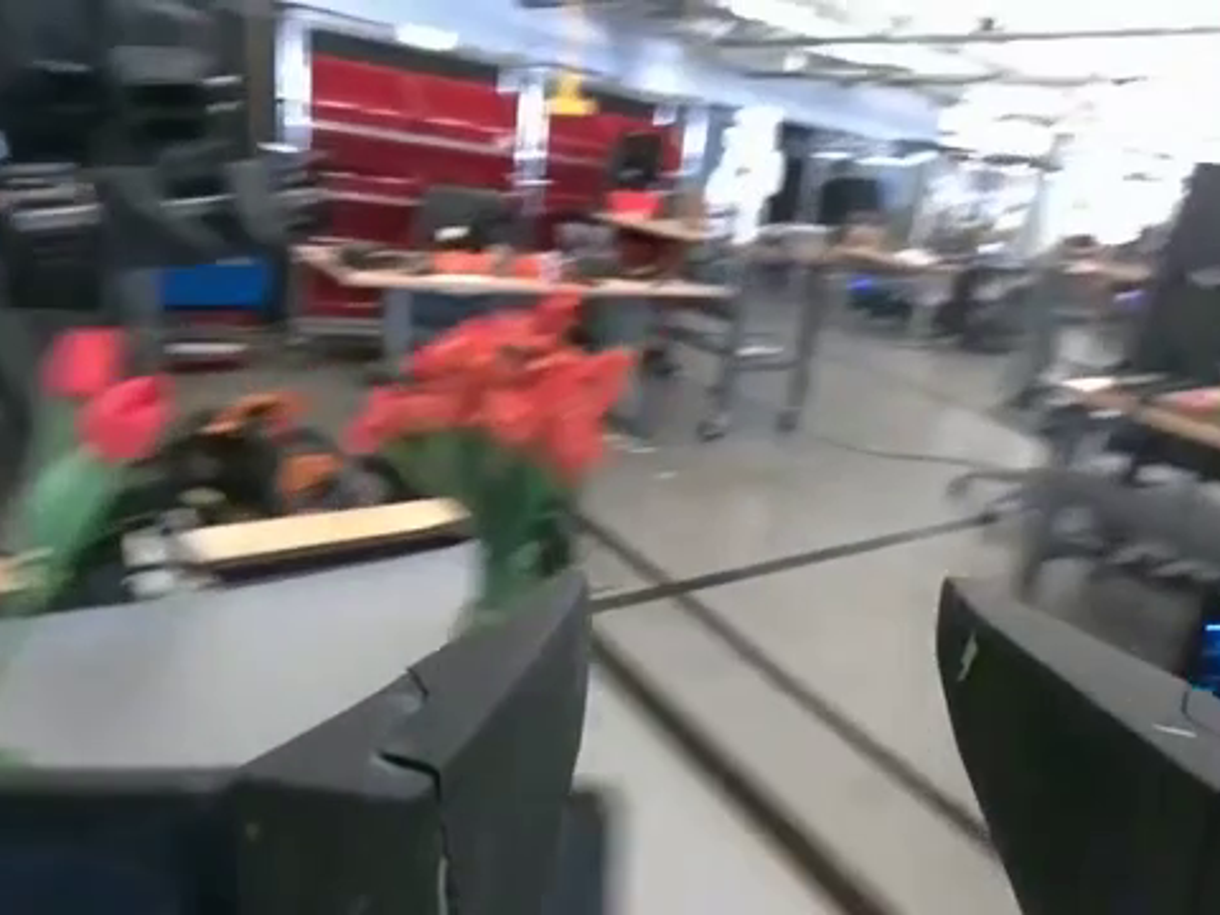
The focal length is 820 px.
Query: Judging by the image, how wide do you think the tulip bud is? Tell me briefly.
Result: Probably around 4.3 centimetres.
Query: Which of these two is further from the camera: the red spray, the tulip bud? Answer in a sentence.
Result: The more distant is the red spray.
